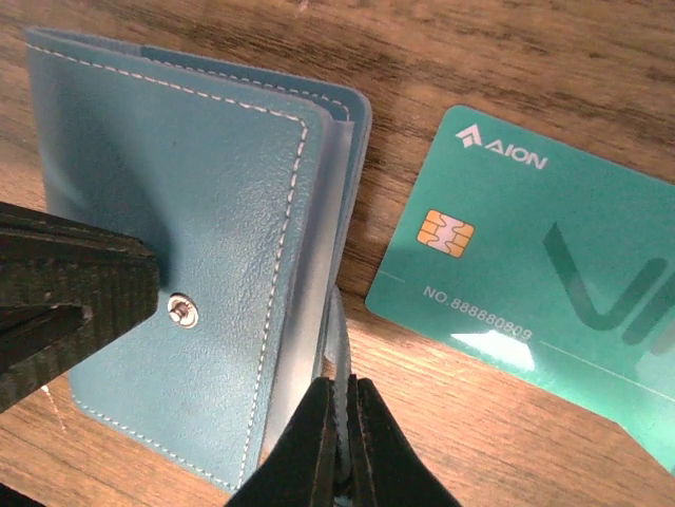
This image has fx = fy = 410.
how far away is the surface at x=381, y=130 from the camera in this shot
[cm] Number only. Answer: 9.0
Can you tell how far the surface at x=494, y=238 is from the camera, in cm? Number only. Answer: 9.2
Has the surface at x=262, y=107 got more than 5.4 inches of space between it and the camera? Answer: No.
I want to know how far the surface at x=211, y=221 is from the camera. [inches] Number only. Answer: 3.3
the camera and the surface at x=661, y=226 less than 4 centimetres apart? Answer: No.
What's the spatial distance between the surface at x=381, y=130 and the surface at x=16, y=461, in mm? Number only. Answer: 225
